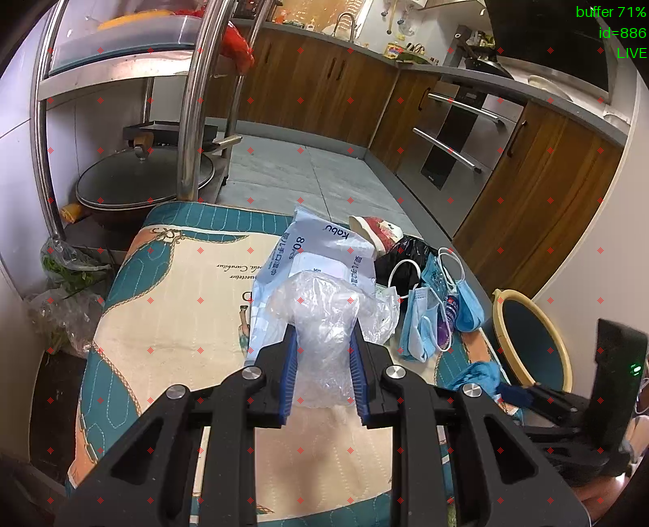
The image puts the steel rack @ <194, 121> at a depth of 10.3 inches.
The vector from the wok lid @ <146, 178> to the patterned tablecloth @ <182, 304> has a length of 12.5 inches.
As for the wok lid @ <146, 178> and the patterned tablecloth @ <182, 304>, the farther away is the wok lid.
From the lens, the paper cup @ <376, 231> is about 14.9 inches away.
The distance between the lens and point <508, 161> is 23.2 inches.
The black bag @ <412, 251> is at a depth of 11.0 inches.
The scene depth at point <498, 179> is 25.1 inches.
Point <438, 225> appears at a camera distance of 37.0 inches.
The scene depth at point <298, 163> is 49.1 inches.
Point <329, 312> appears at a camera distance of 4.8 inches.
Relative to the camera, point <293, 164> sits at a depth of 47.9 inches.
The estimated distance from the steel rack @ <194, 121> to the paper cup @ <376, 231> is 12.4 inches.
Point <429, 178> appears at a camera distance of 39.3 inches.
